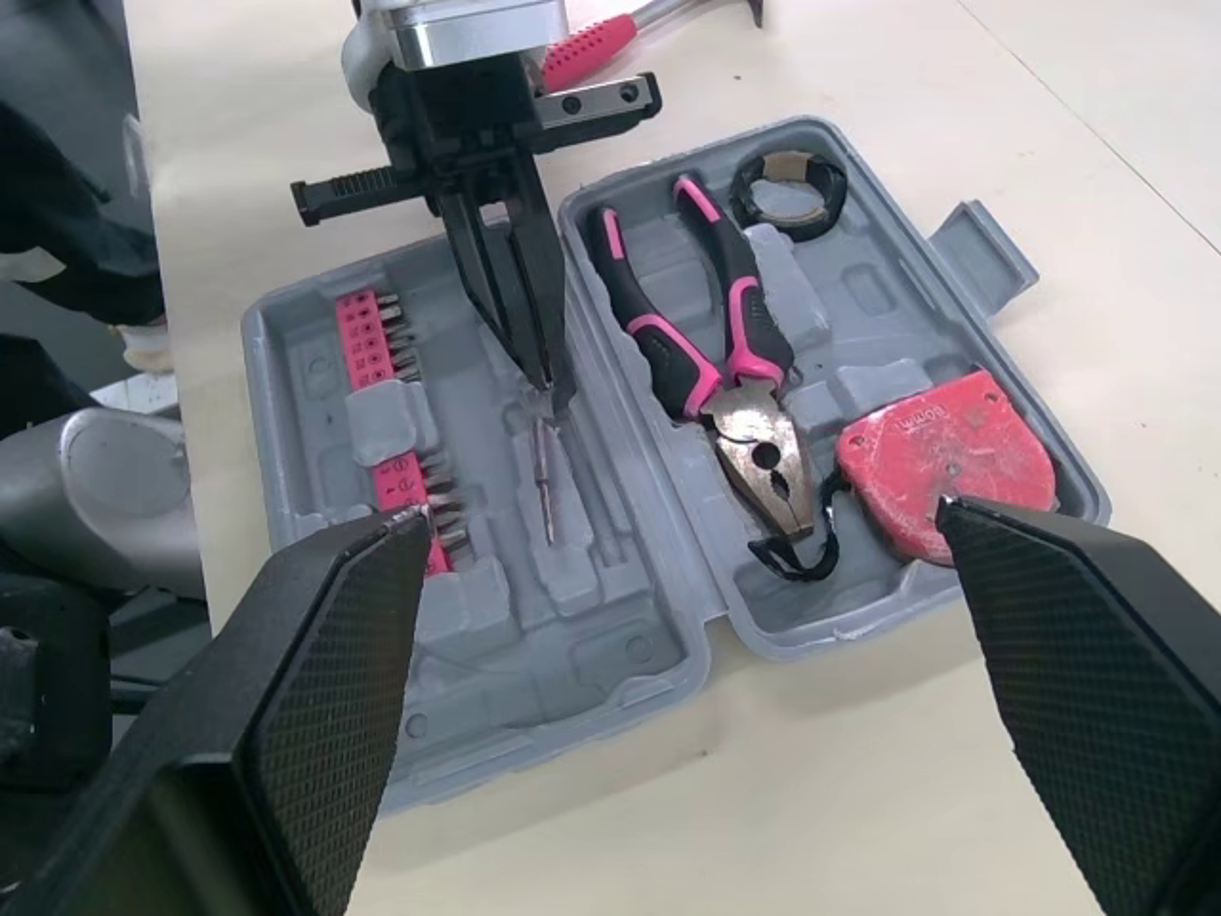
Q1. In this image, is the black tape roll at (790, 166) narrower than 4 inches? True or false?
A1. true

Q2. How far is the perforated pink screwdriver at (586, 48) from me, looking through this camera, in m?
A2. ~0.345 meters

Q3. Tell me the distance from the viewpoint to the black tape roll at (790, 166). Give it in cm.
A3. ~29.8 centimeters

